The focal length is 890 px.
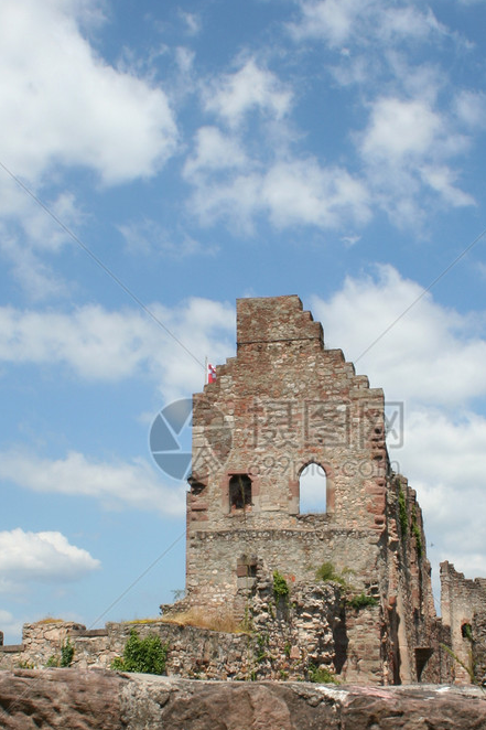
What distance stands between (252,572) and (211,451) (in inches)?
155

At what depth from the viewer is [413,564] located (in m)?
25.7

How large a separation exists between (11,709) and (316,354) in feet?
70.9

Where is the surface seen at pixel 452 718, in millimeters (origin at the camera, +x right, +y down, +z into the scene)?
(690, 1168, 2807)

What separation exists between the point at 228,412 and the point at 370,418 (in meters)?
3.86

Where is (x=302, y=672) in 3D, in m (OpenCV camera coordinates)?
(0.84, 4.33, 12.10)

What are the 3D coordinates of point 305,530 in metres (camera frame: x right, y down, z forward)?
(1.61, 4.27, 22.26)

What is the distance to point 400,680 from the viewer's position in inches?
843

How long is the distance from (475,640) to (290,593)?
14.6 metres

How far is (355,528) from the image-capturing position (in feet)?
72.0

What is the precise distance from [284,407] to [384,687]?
20734 mm

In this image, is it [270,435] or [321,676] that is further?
[270,435]

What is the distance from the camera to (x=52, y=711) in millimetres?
2729

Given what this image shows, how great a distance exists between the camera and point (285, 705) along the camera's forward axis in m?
2.75

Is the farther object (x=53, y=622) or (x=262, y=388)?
(x=262, y=388)

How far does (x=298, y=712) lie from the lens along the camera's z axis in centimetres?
275

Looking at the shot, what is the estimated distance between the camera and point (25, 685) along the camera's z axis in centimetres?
276

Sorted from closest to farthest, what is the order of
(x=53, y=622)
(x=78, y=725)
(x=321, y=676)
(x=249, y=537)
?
(x=78, y=725) → (x=321, y=676) → (x=53, y=622) → (x=249, y=537)

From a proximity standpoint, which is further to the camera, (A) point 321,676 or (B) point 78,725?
(A) point 321,676

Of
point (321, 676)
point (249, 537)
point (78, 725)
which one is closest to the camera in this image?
point (78, 725)

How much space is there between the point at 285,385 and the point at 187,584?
5914mm

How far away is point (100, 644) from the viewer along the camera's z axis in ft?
46.2

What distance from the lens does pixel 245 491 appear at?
23462 millimetres
